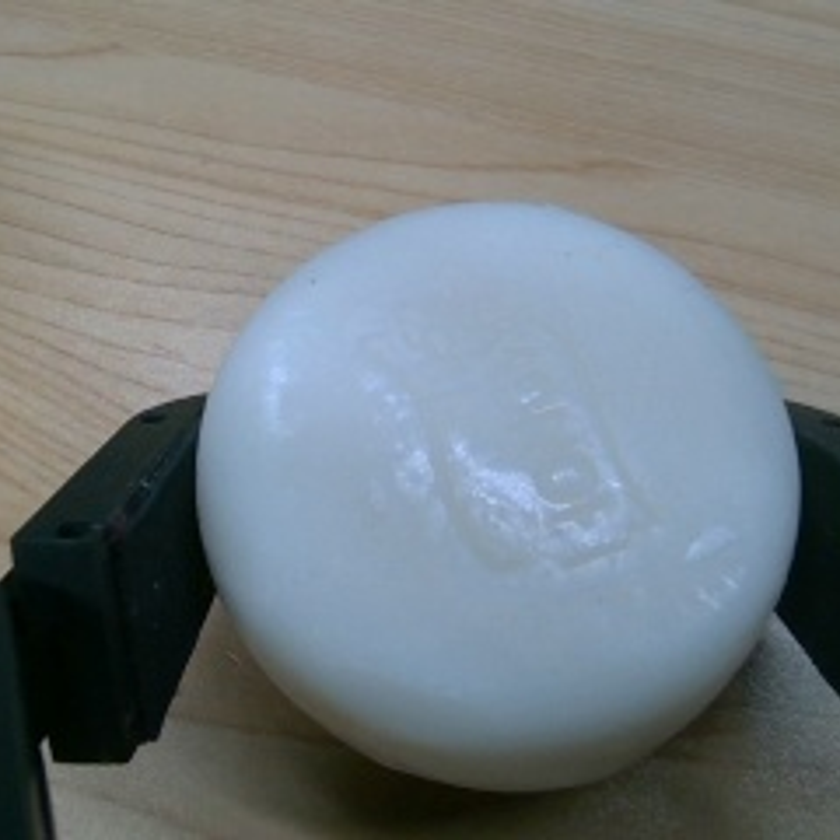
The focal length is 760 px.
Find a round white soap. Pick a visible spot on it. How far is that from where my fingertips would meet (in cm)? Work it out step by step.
Where the fingertips would meet: at (478, 463), depth ≈ 11.2 cm
Round white soap: at (498, 484), depth ≈ 6.5 cm
Ahead = object depth − fingertip depth = 6.5 − 11.2 = -4.7 cm
Right of the fingertips ≈ -0.2 cm
Down from the fingertips ≈ -0.1 cm
Straight-line distance = √(ahead² + right² + down²) = √((-4.7)² + (-0.2)² + (-0.1)²) = 4.7 cm
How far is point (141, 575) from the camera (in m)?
0.07
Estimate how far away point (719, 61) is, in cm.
15.5
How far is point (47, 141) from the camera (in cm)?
15.1
